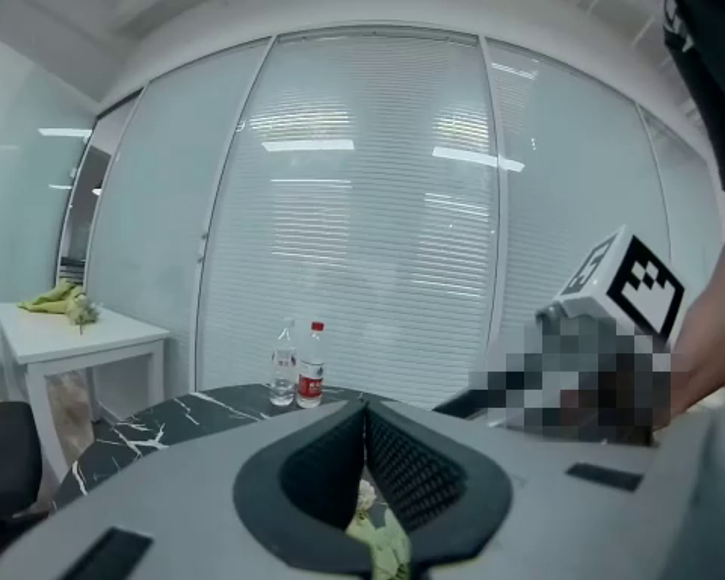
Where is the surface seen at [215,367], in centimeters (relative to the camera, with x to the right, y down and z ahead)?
(-60.8, 32.2, 82.0)

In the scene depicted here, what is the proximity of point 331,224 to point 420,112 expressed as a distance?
0.590 metres

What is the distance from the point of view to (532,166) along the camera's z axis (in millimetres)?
702

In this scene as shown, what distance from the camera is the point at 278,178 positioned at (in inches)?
31.87

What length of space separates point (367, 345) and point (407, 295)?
0.216 meters

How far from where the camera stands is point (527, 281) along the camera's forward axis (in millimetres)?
699

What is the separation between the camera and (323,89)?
809 millimetres

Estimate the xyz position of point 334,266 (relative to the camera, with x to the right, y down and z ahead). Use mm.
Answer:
(-97, -81, 781)

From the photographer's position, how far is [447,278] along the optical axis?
739 mm

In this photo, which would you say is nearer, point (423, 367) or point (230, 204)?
point (423, 367)

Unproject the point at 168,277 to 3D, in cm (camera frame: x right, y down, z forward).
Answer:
(-85.8, -5.7, 82.9)

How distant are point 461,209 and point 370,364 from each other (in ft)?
2.067

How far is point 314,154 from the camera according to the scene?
2.623 ft

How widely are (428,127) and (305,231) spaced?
62.5 centimetres

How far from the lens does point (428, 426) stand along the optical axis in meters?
0.076

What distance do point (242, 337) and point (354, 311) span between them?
17.71 inches

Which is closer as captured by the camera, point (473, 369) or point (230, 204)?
point (473, 369)

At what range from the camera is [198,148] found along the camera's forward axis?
0.845 m

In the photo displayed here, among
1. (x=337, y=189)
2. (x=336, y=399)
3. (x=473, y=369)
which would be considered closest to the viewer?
(x=336, y=399)

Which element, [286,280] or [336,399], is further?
[286,280]

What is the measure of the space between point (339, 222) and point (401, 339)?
1.502 ft

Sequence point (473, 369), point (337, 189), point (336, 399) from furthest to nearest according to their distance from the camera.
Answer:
point (337, 189) → point (473, 369) → point (336, 399)

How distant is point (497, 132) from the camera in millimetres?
721
